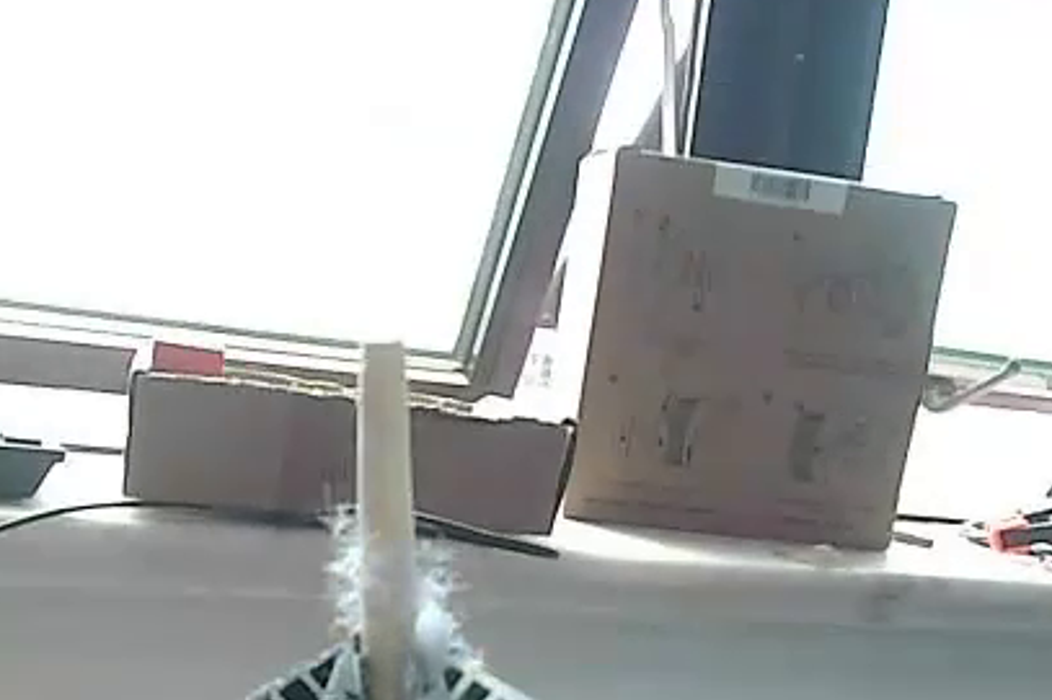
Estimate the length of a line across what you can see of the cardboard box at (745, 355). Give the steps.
Actual size ≈ 17.9 cm
Edge pixels: (562, 326), (922, 383)
Size in pixels = √((922 - 562)² + (383 - 326)²) = 364 px
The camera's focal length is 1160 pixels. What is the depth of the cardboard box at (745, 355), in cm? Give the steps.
Distance from the camera = focal length · actual size / size in pixels = 1160 · 17.9 / 364 = 57.0 cm
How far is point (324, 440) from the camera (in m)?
0.457
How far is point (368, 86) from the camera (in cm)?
76.4
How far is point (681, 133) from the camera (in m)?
0.670
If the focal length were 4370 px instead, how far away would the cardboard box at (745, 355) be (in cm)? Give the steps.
Distance from the camera = focal length · actual size / size in pixels = 4370 · 17.9 / 364 = 214.9 cm
